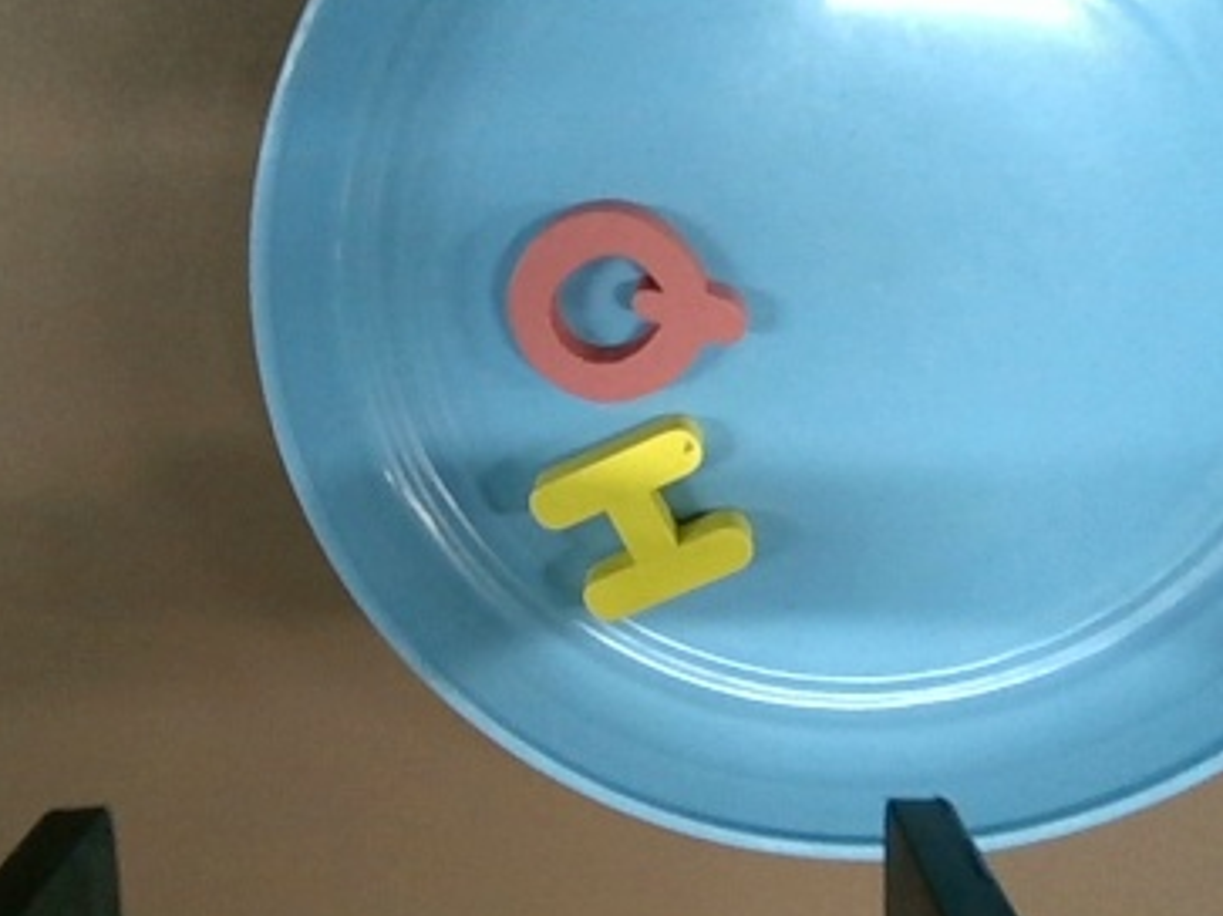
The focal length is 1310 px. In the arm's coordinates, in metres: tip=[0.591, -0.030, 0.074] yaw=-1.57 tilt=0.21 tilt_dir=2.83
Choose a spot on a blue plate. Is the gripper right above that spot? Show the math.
Blue plate: at (1059, 18)
Spot straight below the gripper: (549, 561)
Offset right in the image ≈ 0.081 m
Offset up in the image ≈ 0.093 m
Image right, in the arm's axes = (cos(yaw), sin(yaw)) = (cos(-1.57), sin(-1.57)) = (0.001, -1.000)
Image up, in the arm's axes = (-sin(yaw), cos(yaw)) = (1.000, 0.001)
Move = offset right · image right + offset up · image up = 0.081 · (0.001, -1.000) + 0.093 · (1.000, 0.001) = (0.093, -0.081) m
Goal = tip + move = (0.591, -0.030) + (0.093, -0.081) = (0.684, -0.111) m
Distance to move = √(0.093² + (-0.081)²) = 0.123 m
Lined up (within 0.02 m)? 0.123 ≥ 0.02, so no
